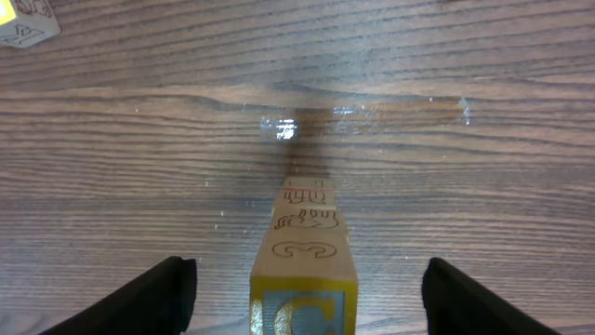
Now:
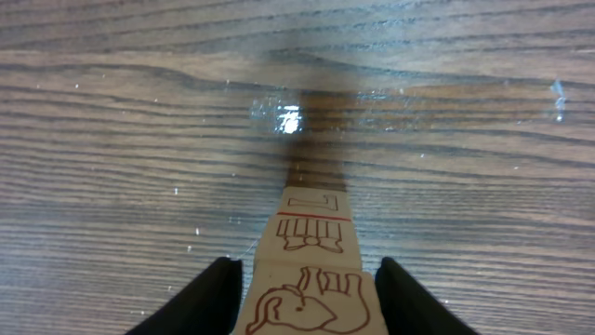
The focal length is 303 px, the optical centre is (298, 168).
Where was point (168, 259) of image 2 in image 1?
[200, 236]
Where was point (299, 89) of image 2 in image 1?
[294, 108]
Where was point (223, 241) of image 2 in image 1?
[241, 219]
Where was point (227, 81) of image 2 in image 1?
[244, 104]
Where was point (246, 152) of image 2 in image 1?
[258, 153]
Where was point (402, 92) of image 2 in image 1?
[363, 108]
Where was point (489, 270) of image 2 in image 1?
[434, 231]
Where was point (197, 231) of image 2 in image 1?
[222, 213]
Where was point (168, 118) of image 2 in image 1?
[202, 131]
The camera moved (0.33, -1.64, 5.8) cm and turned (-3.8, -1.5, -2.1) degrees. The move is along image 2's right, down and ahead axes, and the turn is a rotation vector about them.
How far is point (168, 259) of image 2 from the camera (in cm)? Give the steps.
In image 1: (200, 236)
Lens distortion: small
Without the rotation = (200, 236) rotated by (3.8, 1.5, 2.1) degrees = (208, 211)
Shift in y = 211 − 259 = -48 px
Pixels from centre = 211 − 168 = 43 px
Depth = (focal length × move down − pixels from centre × move ahead) ÷ shift = (303 × (-1.64) − 43 × 5.8) ÷ (-48) = (-496.92 − 249.4) ÷ (-48) = -746.32 ÷ (-48) = 15.5 cm
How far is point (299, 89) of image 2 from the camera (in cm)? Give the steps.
In image 1: (294, 108)
Lens distortion: small
Without the rotation = (294, 108) rotated by (3.8, 1.5, 2.1) degrees = (305, 87)
Shift in x = 305 − 299 = 6 px, too small to triangulate
Estimated depth ≈ 13.0 cm
